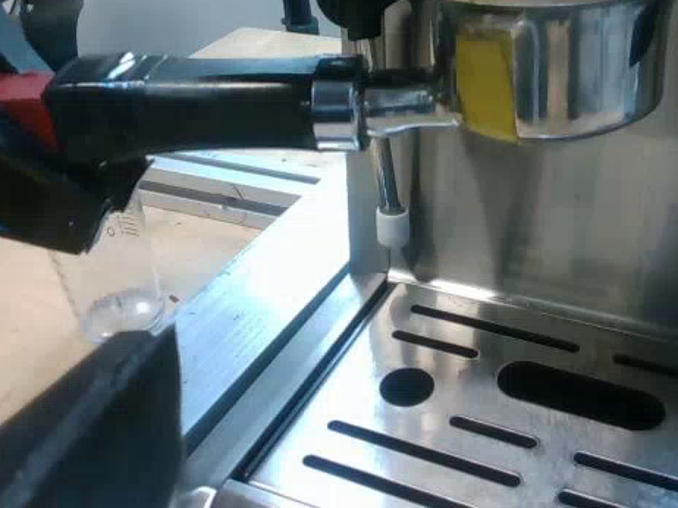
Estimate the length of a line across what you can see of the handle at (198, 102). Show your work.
Actual span: about 8.1 cm
Opposite edges: (50, 112), (357, 92)
Span in pixels = sqrt((357 - 50)^2 + (112 - 92)^2) = 308 px
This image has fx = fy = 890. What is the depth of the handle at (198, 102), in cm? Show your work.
Depth = focal length * actual span / span in pixels = 890 * 8.1 / 308 = 23.4 cm
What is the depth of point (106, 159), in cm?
24.2
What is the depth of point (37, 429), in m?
0.078
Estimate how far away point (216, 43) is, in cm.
79.6
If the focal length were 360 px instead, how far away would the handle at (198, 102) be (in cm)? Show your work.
Depth = focal length * actual span / span in pixels = 360 * 8.1 / 308 = 9.5 cm
